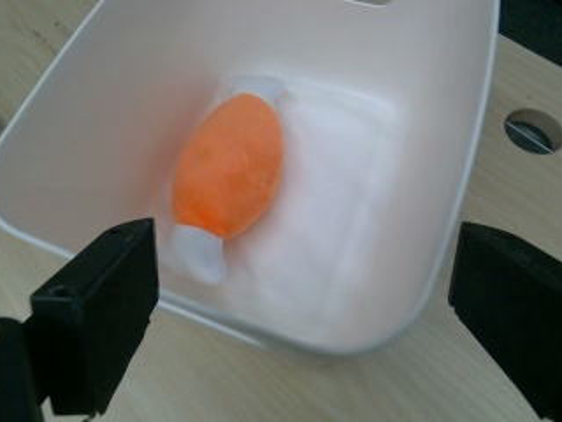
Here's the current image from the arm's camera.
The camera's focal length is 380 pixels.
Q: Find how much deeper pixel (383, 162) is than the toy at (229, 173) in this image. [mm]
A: approximately 57 mm
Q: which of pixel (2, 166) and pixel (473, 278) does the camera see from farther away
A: pixel (2, 166)
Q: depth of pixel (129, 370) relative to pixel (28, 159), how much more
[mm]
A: approximately 83 mm
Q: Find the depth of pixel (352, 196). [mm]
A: approximately 307 mm
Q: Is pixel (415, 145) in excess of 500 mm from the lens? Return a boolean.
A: false
